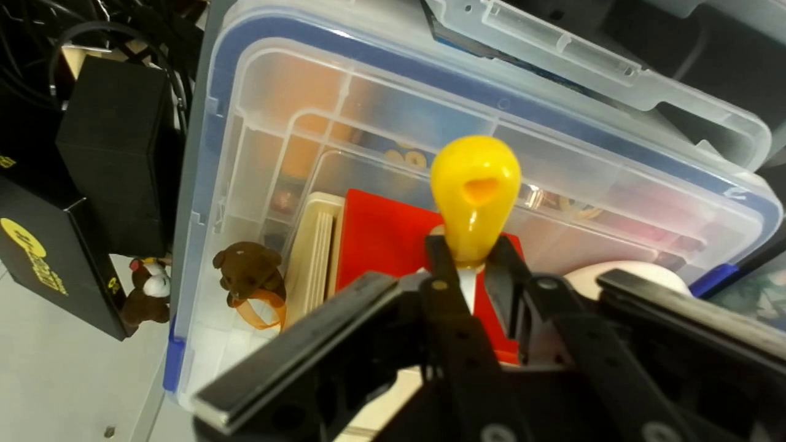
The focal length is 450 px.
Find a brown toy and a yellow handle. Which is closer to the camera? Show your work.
Brown toy: at (247, 261), depth ~ 28.7 cm
Yellow handle: at (476, 170), depth ~ 14.2 cm
Depths: 14.2 < 28.7
Closer: yellow handle
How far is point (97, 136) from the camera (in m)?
0.312
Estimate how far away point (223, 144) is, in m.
0.257
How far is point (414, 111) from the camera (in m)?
0.241
